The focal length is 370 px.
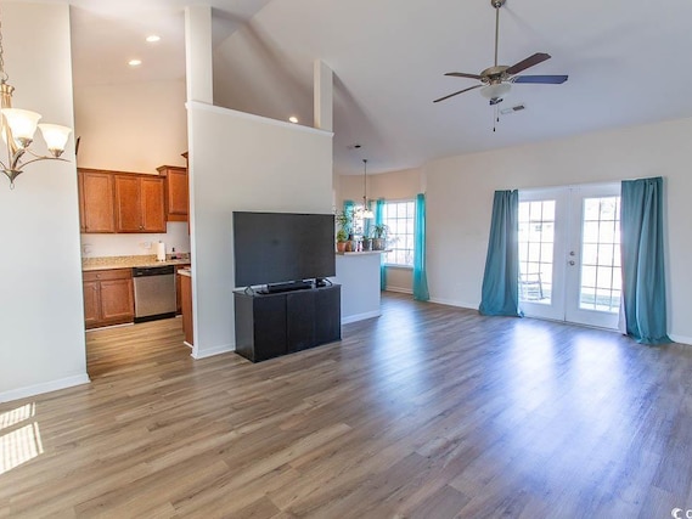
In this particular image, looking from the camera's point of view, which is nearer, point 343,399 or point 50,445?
point 50,445

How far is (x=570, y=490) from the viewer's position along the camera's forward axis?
222 cm

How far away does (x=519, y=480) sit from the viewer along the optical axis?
230 centimetres

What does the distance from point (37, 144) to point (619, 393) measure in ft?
18.7

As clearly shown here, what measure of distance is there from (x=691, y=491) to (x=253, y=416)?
2830 millimetres

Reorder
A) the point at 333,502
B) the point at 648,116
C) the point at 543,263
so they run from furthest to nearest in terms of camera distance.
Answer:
the point at 543,263, the point at 648,116, the point at 333,502

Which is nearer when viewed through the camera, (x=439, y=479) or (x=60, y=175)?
(x=439, y=479)

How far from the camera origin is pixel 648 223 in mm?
5140

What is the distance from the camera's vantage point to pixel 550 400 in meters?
3.37

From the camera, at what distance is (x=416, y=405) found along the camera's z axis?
3234 mm

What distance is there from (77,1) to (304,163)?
2.82 metres

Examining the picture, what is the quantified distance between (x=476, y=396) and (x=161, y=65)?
599 centimetres

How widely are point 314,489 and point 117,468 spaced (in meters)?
1.27

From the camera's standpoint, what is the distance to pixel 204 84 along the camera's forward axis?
421 cm

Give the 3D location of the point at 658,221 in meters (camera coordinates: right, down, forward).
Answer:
(4.08, -0.49, 5.10)

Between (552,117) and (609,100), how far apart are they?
69 cm

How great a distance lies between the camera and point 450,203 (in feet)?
24.5

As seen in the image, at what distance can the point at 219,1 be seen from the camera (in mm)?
4100

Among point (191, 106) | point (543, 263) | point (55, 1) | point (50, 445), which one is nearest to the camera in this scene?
point (50, 445)

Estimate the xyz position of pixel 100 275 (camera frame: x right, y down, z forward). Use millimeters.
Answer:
(-3689, 237, 5455)

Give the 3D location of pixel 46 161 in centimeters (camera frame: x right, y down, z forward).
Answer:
(-267, -88, 322)

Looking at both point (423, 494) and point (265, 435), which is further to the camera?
point (265, 435)

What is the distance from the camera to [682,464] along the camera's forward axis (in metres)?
2.49
